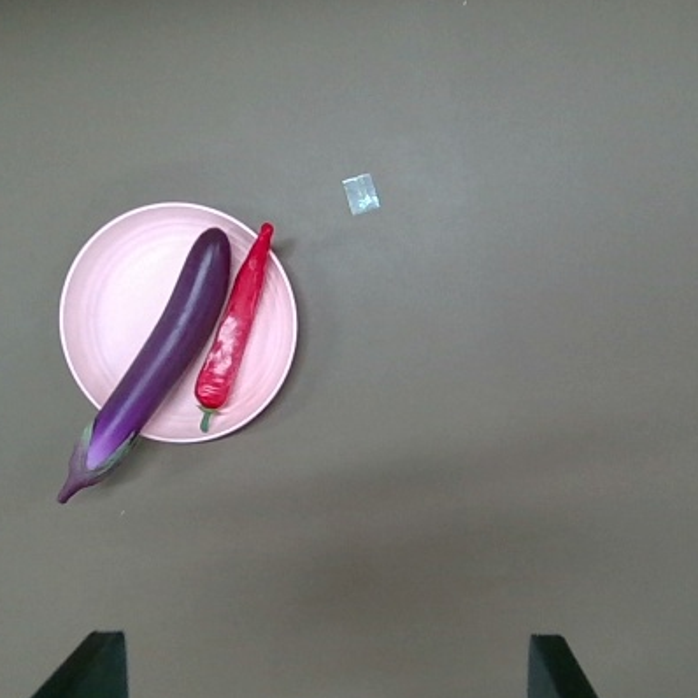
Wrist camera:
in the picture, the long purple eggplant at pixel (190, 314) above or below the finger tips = Above
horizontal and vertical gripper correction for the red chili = Left 11 centimetres; up 5 centimetres
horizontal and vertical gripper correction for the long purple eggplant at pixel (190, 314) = Left 14 centimetres; up 9 centimetres
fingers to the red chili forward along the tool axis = 40 centimetres
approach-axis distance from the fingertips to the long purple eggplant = 38 centimetres
